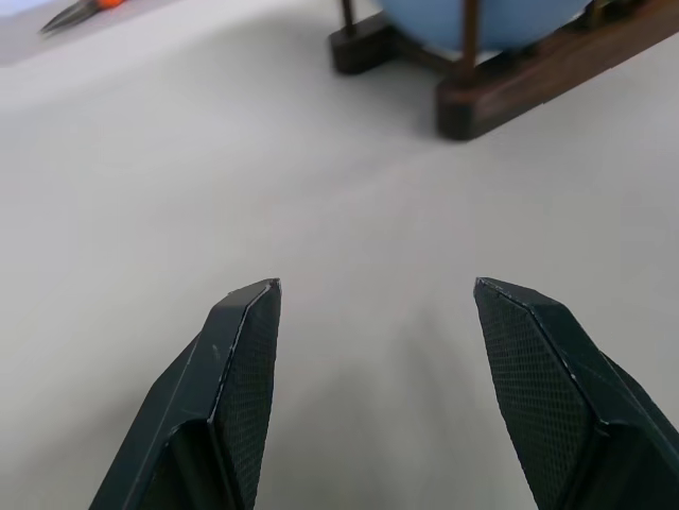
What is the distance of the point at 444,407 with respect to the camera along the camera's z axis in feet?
0.344

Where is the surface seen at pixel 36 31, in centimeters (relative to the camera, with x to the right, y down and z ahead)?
(-31.0, -23.0, 42.2)

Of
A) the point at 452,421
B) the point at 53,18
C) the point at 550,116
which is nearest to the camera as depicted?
the point at 452,421

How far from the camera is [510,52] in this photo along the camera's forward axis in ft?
0.637

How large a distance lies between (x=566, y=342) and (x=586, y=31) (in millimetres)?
207

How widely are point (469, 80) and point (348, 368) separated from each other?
13.8cm

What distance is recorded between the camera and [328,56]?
0.269 meters

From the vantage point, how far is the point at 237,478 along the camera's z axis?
0.212ft

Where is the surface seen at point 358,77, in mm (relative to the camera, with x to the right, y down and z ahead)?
(10, -106, 246)

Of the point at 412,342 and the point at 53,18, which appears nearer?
the point at 412,342

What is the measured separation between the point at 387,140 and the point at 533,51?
81mm

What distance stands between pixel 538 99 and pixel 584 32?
0.047 metres

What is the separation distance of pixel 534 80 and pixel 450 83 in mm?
41

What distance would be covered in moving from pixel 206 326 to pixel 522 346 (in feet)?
0.189

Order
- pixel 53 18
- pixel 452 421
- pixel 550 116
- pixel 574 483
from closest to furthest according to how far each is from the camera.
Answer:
pixel 574 483
pixel 452 421
pixel 550 116
pixel 53 18

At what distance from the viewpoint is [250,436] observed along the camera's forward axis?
0.236 ft

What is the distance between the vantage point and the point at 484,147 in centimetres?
18.6

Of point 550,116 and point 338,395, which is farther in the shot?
point 550,116

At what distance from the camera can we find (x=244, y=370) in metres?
0.071

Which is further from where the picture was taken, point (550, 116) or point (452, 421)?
point (550, 116)

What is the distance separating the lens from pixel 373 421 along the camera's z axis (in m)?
0.107

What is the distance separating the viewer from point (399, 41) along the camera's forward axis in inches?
9.60

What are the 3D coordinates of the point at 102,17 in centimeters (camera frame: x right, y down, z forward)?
(-24.3, -24.4, 42.0)
